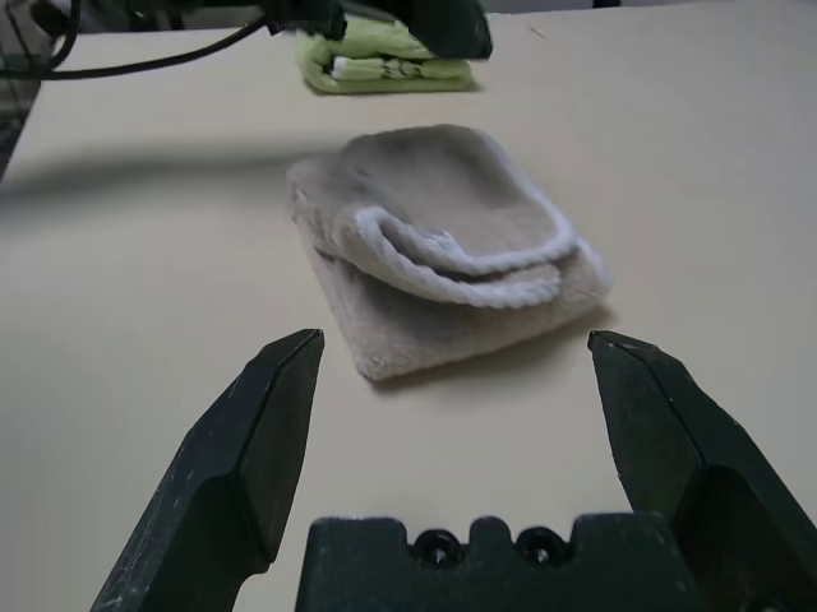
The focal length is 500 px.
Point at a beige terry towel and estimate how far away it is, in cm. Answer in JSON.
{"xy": [447, 262], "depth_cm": 22.3}
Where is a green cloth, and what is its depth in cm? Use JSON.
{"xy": [378, 58], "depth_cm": 49.4}
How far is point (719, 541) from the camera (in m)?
0.074
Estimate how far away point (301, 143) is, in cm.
38.7
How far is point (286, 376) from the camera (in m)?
0.103
